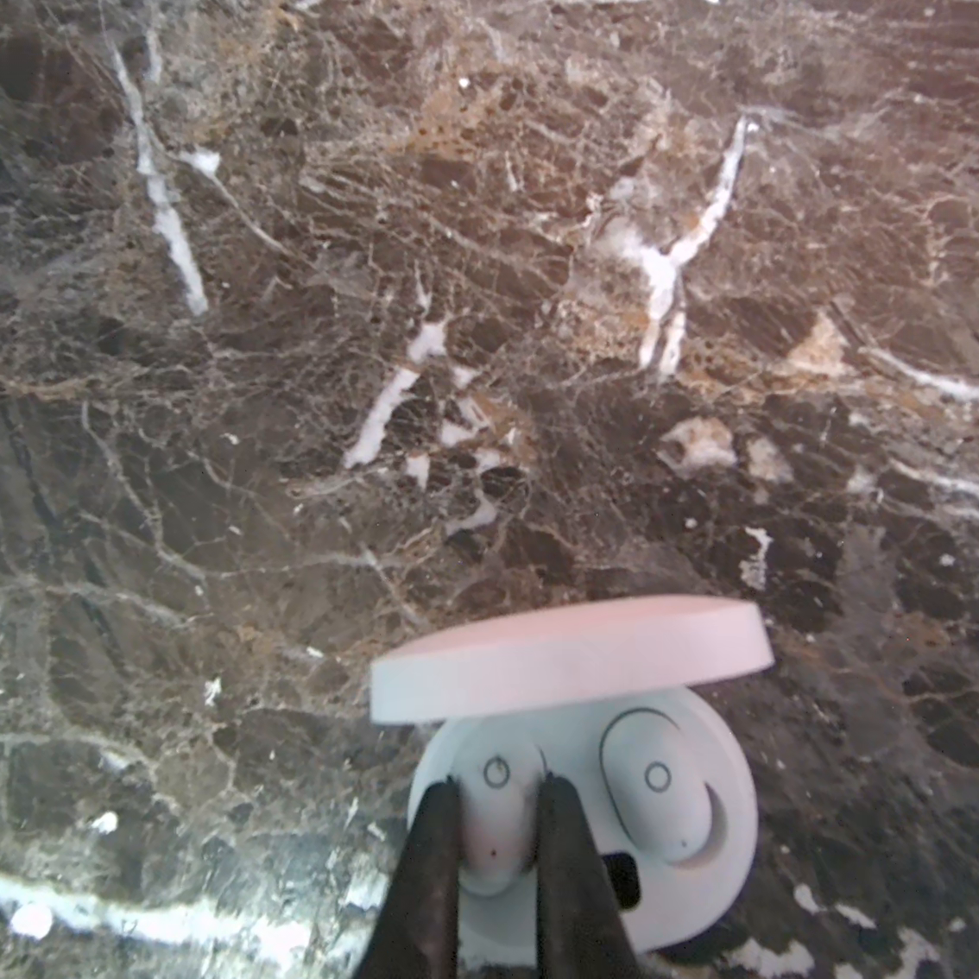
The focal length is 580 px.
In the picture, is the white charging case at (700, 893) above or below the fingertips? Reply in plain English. In the picture, the white charging case at (700, 893) is below the fingertips.
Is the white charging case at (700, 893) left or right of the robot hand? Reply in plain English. Horizontally, the white charging case at (700, 893) is offset from the gripper to the right.
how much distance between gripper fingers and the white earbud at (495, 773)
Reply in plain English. Distance from the claw tips to the white earbud at (495, 773) is estimated at 9 millimeters.
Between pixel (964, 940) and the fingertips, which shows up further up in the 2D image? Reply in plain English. In the 2D image, the fingertips appear further up.
